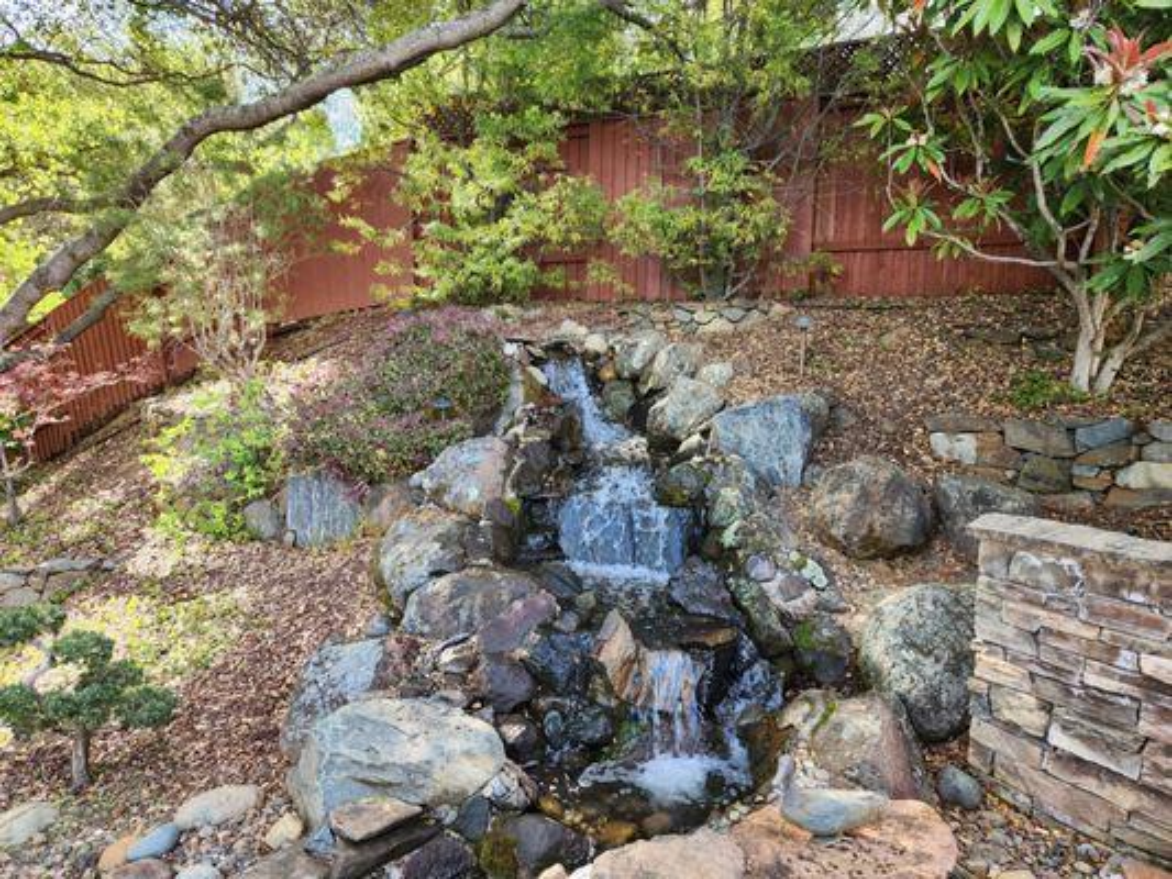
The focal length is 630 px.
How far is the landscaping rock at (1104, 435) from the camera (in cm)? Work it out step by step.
Edges: (1074, 441), (1134, 425)
Physical size ≈ 40.0 cm
Size in pixels = √((1134 - 1074)² + (441 - 425)²) = 62 px
Distance from the camera = focal length · physical size / size in pixels = 630 · 40.0 / 62 = 406.5 cm
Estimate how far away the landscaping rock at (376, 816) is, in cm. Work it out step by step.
Edges: (338, 835), (420, 805)
Physical size ≈ 36.6 cm
Size in pixels = √((420 - 338)² + (835 - 805)²) = 87 px
Distance from the camera = focal length · physical size / size in pixels = 630 · 36.6 / 87 = 265.0 cm
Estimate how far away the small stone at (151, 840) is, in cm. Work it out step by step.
Edges: (127, 861), (178, 827)
Physical size ≈ 26.6 cm
Size in pixels = √((178 - 127)² + (861 - 827)²) = 61 px
Distance from the camera = focal length · physical size / size in pixels = 630 · 26.6 / 61 = 274.7 cm
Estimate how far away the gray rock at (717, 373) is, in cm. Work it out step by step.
Edges: (695, 375), (734, 375)
Physical size ≈ 36.5 cm
Size in pixels = 734 - 695 = 39 px
Distance from the camera = focal length · physical size / size in pixels = 630 · 36.5 / 39 = 589.6 cm
